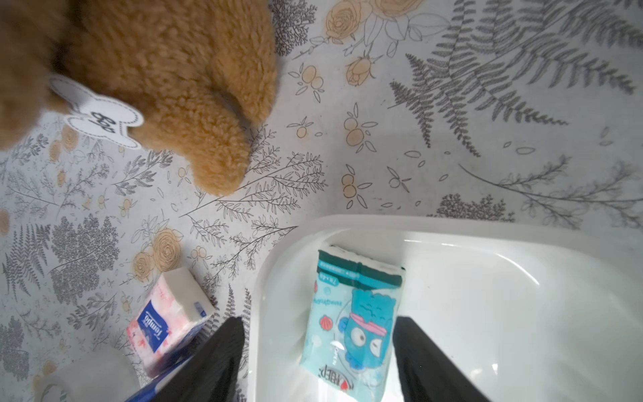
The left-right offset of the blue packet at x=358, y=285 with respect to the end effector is 2.1 cm to the right.
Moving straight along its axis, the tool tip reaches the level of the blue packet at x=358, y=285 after 3.0 cm.
